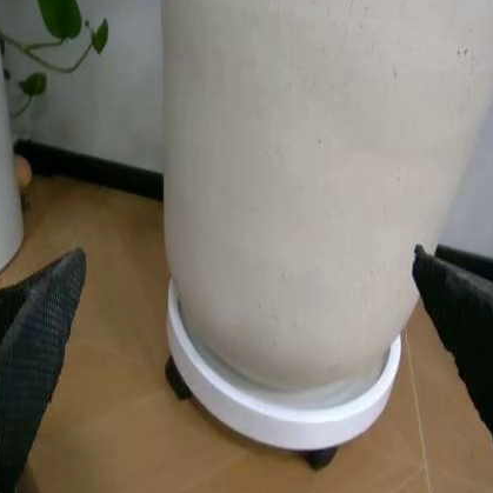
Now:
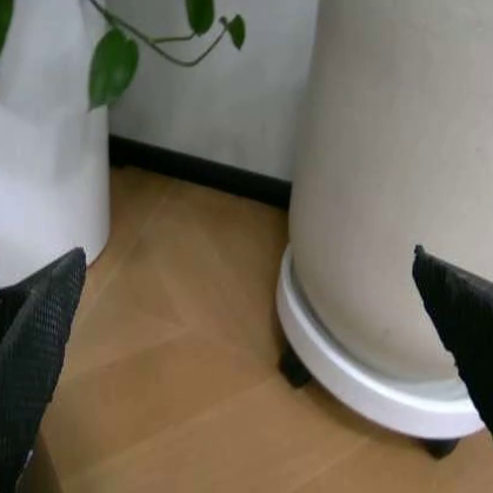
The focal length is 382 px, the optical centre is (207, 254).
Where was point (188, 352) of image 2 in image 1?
[75, 363]
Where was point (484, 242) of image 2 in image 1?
[301, 246]
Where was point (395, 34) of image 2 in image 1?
[199, 32]
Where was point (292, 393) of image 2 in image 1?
[177, 404]
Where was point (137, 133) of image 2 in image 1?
[63, 141]
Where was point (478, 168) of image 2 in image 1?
[281, 169]
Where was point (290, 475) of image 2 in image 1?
[153, 491]
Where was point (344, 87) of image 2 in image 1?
[176, 89]
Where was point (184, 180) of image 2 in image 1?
[111, 187]
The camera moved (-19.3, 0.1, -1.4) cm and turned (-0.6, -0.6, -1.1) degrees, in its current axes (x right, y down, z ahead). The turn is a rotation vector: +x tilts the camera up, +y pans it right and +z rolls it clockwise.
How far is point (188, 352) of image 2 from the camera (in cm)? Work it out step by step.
Same point in image 1: (75, 363)
Lens distortion: small, but non-square pixels can throw off triangulation
Depth ~ 68.4 cm
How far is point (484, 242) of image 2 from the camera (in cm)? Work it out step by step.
Same point in image 1: (301, 246)
Lens distortion: small
Corrected for the turn = (301, 246) rotated by (0.6, 0.6, 1.1) degrees = (305, 244)
Parallax in x = 305 - 484 = -179 px
Pixels from centre = 305 - 207 = 98 px
Depth = (focal length * move right - pixels from centre * move ahead) / parallax = (382 * (-19.3) - 98 * (-1.4)) / (-179) = (-7372.6 - (-137.2)) / (-179) = -7235.4 / (-179) = 40.4 cm
